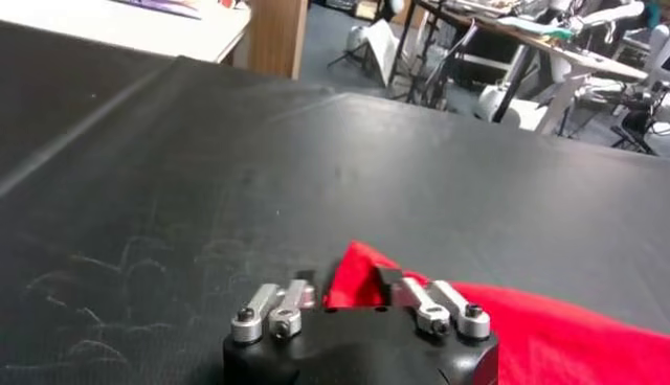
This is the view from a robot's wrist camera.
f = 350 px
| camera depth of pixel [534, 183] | 41 centimetres |
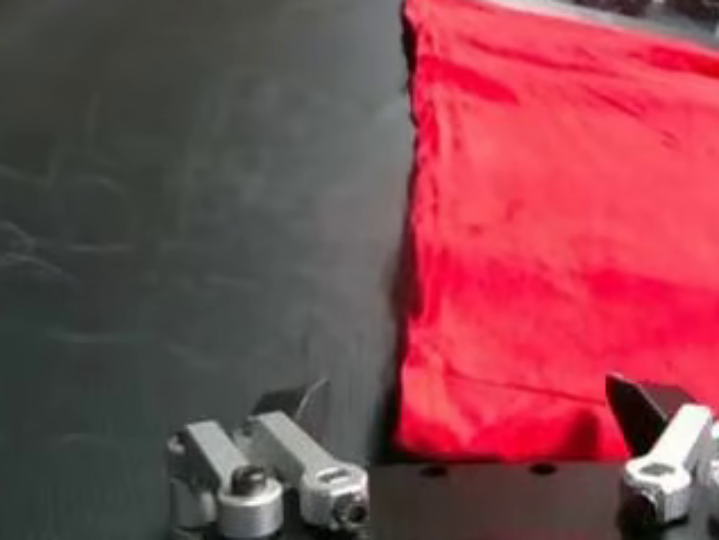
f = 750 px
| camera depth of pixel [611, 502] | 16 centimetres |
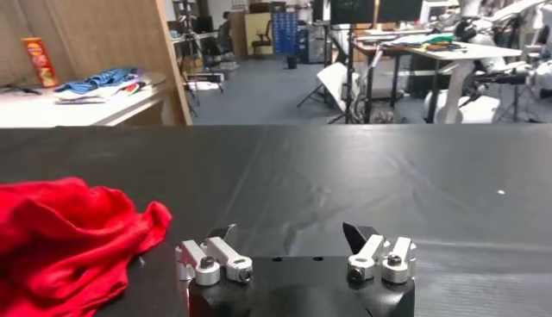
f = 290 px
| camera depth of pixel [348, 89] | 216 centimetres |
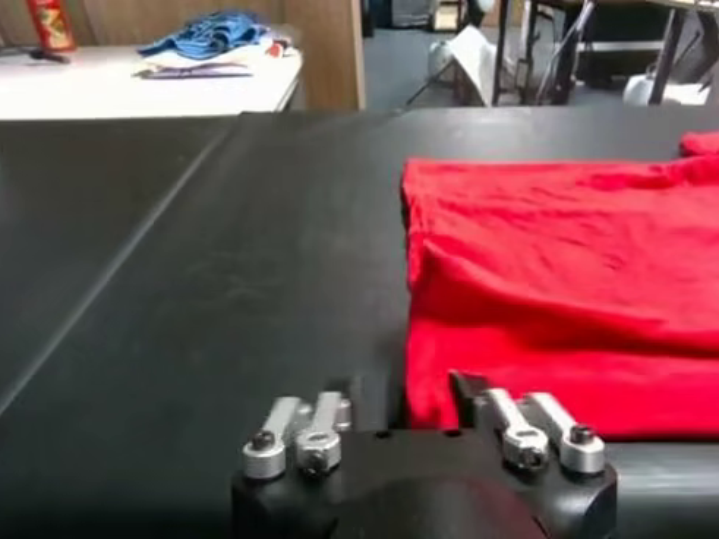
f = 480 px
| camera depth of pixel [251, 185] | 49 centimetres |
